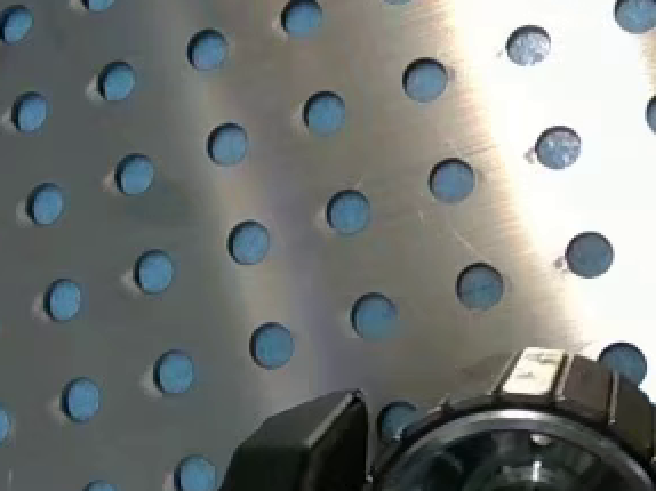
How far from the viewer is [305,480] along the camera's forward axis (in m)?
0.081

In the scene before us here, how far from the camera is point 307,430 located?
0.093 meters

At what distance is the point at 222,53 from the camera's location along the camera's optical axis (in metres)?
0.158

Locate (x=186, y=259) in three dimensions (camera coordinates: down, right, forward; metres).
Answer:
(0.002, -0.023, 0.152)

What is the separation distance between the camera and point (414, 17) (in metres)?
0.146

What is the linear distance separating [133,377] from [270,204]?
0.036m

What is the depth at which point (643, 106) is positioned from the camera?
0.131 metres

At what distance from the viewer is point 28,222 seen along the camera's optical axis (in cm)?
16.3

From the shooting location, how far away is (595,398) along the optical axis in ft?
0.299

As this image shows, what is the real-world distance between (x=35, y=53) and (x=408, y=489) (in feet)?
0.372

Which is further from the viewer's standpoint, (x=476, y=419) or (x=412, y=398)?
(x=412, y=398)

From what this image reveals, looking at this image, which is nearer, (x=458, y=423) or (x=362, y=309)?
(x=458, y=423)

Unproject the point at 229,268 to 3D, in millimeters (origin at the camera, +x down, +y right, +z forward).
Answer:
(4, -15, 149)

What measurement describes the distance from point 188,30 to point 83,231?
0.039 m

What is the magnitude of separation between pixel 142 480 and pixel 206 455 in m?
0.012

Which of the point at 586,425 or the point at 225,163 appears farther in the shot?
the point at 225,163

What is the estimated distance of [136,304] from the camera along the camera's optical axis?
15.3 cm

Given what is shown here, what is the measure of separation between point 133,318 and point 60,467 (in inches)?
1.07

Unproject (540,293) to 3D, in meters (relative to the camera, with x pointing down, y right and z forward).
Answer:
(0.007, 0.032, 0.131)

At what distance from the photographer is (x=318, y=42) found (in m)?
0.151

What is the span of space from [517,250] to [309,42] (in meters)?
0.050
